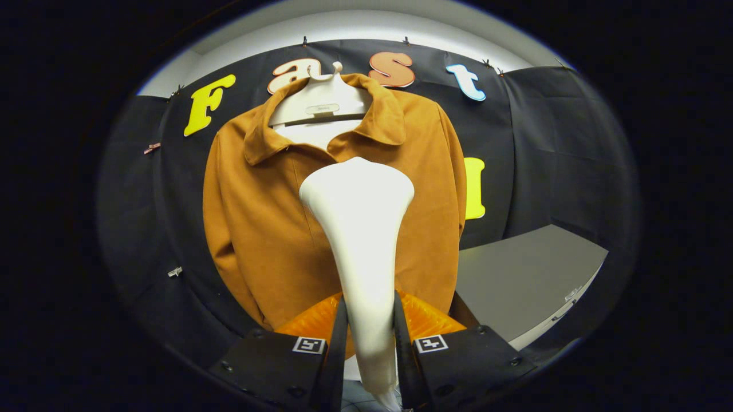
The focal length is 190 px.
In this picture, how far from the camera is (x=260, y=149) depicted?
19.8cm

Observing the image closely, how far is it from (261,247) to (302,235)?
6.7 centimetres

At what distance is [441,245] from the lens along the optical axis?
0.279 m

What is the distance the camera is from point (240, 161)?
8.30 inches

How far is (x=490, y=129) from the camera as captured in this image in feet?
2.353

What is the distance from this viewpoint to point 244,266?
234 mm

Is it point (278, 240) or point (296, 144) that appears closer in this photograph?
point (296, 144)

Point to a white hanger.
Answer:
(321, 100)

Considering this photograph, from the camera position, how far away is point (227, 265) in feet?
0.735

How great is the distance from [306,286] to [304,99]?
33.7 cm

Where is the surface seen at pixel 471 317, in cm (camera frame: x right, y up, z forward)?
(17.1, -20.2, 23.9)

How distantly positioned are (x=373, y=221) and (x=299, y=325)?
8.8 centimetres

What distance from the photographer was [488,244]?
437 mm

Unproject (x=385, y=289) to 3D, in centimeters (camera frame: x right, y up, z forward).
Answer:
(1.0, -5.8, 11.6)

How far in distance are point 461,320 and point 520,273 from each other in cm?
17.9

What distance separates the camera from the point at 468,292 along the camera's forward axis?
29.0 cm

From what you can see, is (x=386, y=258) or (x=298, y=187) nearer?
(x=386, y=258)

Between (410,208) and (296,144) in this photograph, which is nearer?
(296,144)
